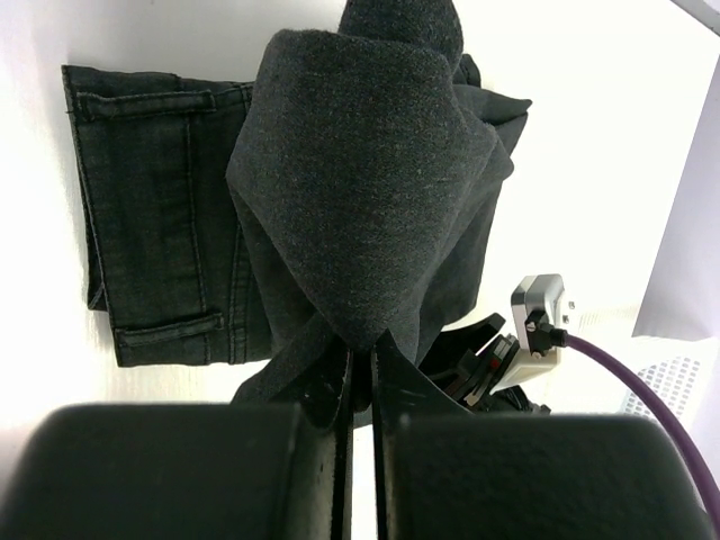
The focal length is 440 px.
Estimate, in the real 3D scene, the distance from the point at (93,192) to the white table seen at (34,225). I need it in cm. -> roughly 4.3 centimetres
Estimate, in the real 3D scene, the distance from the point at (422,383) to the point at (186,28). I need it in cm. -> roughly 25.6 centimetres
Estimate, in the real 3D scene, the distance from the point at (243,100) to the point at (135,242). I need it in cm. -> roughly 9.8 centimetres
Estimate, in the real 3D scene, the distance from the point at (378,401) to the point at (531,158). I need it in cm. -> roughly 44.2 centimetres
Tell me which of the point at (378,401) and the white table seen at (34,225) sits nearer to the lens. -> The point at (378,401) is closest.
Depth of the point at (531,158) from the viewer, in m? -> Depth: 0.462 metres.
